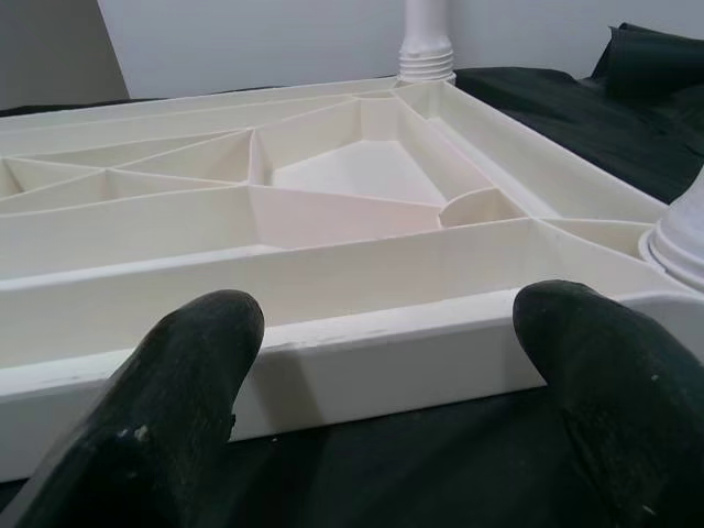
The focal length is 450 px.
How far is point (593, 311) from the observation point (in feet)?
0.256

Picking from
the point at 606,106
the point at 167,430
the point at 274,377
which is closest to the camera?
the point at 167,430

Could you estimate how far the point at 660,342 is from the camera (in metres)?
0.067

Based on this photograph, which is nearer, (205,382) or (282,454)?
(205,382)

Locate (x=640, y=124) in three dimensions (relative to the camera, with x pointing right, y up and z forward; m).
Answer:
(0.245, 0.112, 0.374)

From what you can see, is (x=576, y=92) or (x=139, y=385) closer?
(x=139, y=385)

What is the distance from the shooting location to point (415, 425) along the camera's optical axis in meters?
0.132

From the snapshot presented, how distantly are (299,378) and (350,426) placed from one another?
0.026m

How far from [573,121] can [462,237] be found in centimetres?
31.1

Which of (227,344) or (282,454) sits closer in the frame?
(227,344)

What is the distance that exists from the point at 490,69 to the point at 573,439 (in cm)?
49.1

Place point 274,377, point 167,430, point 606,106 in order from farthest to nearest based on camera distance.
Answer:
point 606,106 → point 274,377 → point 167,430

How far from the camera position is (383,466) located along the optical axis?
0.402 feet

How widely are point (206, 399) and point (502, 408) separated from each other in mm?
97

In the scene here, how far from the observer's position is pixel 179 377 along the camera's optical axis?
0.064 meters

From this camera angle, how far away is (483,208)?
0.184m

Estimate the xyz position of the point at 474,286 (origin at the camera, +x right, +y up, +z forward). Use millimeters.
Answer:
(42, -10, 152)

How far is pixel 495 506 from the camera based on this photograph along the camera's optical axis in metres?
0.112

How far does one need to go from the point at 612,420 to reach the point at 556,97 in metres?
0.432

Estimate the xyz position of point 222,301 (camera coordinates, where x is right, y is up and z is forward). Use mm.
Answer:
(-26, -9, 89)

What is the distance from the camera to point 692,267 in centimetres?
12.6

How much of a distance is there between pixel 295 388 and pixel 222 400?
0.049 m

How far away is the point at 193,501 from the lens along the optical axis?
65 millimetres
